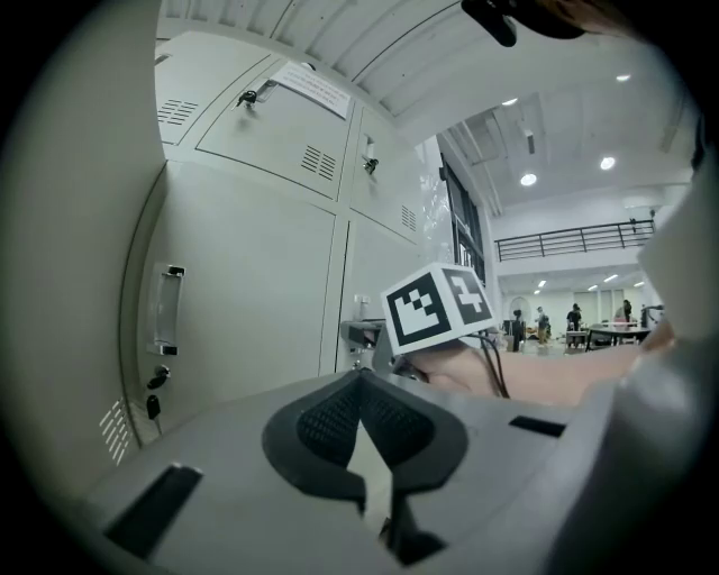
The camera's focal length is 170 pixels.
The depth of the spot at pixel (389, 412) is 8 cm.
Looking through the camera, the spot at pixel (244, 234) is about 20 cm away.
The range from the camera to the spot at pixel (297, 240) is 25 cm.
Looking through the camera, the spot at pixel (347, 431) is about 8 cm away.
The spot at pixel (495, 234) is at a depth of 481 cm.
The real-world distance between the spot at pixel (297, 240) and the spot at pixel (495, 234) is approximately 692 cm.
